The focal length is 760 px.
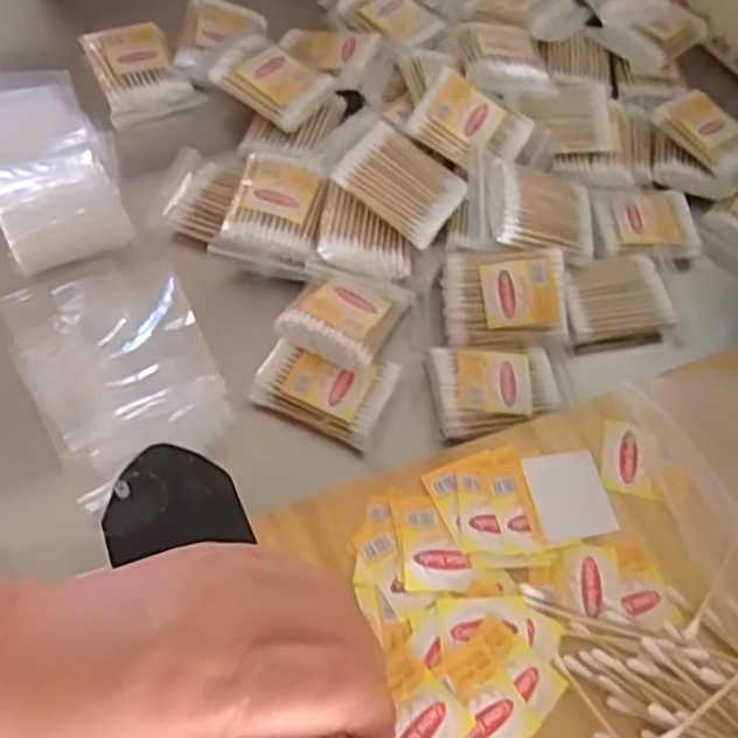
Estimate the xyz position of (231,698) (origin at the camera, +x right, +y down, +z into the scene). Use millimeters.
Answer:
(-37, 89, 204)

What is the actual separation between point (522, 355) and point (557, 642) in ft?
0.580

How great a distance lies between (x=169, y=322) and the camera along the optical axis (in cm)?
42.3

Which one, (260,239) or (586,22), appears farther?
(586,22)

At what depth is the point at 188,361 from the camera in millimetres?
409

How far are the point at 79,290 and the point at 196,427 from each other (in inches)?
4.09

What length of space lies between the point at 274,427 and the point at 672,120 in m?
0.362

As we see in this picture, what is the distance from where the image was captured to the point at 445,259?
1.559ft

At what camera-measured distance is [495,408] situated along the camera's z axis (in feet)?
1.424

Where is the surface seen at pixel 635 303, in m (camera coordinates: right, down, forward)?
(0.169, -0.042, 0.482)

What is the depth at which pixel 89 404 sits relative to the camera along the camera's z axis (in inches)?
15.58

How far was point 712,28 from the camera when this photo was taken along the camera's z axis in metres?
0.624

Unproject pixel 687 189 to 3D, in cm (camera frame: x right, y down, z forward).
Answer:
(22.9, -12.9, 54.6)

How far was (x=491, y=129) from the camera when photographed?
0.490 m

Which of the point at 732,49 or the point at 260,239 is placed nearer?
the point at 260,239

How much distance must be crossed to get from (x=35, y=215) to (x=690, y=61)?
0.534 meters

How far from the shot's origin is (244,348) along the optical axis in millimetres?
479

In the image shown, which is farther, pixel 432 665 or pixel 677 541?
pixel 677 541

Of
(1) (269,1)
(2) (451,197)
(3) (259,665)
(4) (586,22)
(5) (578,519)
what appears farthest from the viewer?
(1) (269,1)

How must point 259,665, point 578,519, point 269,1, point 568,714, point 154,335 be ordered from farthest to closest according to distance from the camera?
point 269,1 > point 154,335 > point 578,519 > point 568,714 > point 259,665

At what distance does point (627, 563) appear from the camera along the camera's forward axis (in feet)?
1.178

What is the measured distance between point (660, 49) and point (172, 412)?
46.8 cm

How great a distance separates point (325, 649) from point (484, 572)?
0.473 ft
